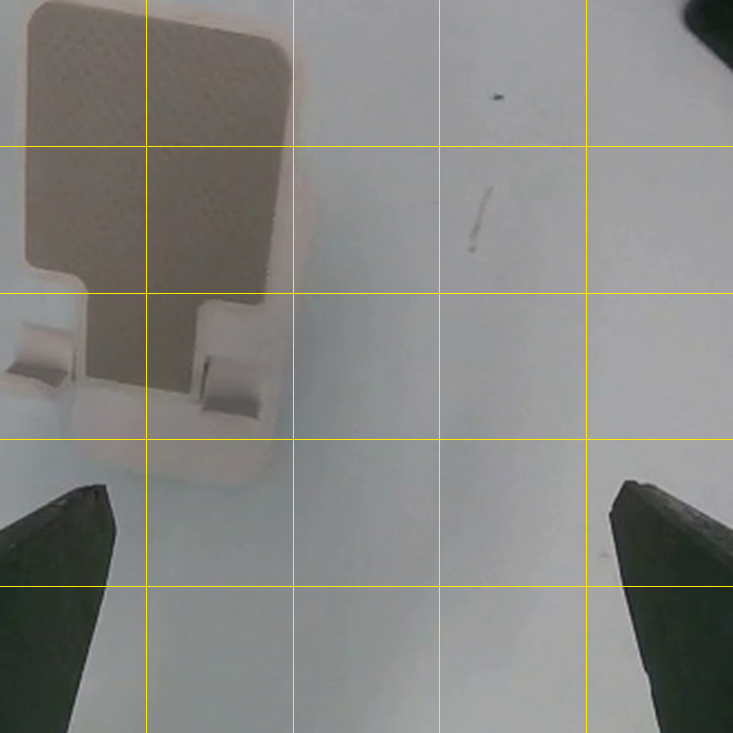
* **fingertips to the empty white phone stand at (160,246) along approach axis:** 0.077 m
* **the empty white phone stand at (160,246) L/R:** Left
